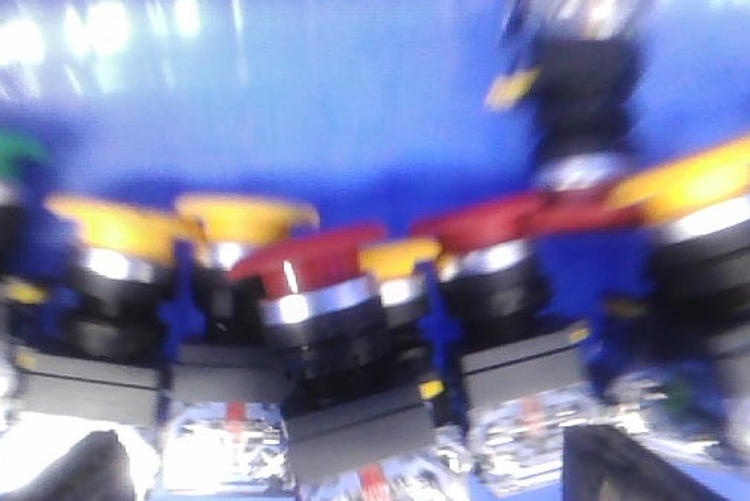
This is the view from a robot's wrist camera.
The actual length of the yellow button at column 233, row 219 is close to 3.6cm.
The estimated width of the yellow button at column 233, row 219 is 1.2cm.
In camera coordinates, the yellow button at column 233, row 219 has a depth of 18.7cm.
